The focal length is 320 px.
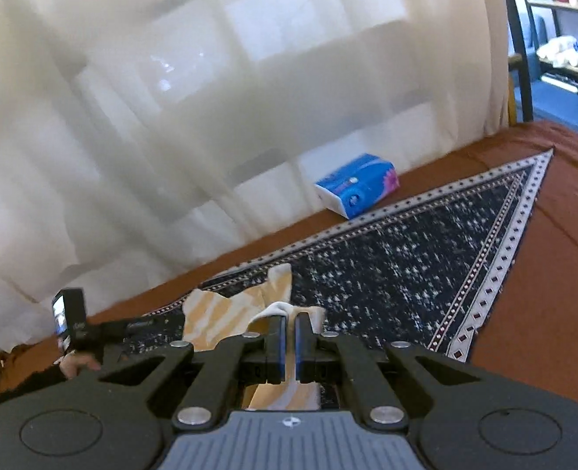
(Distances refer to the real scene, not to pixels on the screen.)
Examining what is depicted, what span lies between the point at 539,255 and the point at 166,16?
0.663 metres

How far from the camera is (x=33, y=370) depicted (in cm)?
65.5

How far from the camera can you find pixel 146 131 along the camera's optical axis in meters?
0.529

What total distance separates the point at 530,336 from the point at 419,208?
0.300m

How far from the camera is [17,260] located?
61.1 centimetres

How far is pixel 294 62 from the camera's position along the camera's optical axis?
50.7 centimetres

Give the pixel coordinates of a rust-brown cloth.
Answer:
(567, 263)

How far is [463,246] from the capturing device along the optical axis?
434 millimetres

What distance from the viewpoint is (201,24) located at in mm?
440

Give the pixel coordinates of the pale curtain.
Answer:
(151, 110)

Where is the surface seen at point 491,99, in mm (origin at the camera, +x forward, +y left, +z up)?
(549, -420, 283)

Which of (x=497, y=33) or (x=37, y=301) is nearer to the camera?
(x=497, y=33)

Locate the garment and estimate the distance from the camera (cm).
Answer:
[221,312], 53.5 cm

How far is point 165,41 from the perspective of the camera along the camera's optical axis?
1.456ft

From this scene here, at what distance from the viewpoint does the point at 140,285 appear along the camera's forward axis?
0.720 metres

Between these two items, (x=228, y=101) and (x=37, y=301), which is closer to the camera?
(x=228, y=101)

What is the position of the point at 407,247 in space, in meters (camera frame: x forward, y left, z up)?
(0.485, -0.182, -0.018)

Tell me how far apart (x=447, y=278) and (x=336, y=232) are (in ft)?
0.751

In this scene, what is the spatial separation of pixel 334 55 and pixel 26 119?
588 mm

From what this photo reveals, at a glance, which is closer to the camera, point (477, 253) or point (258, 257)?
point (477, 253)
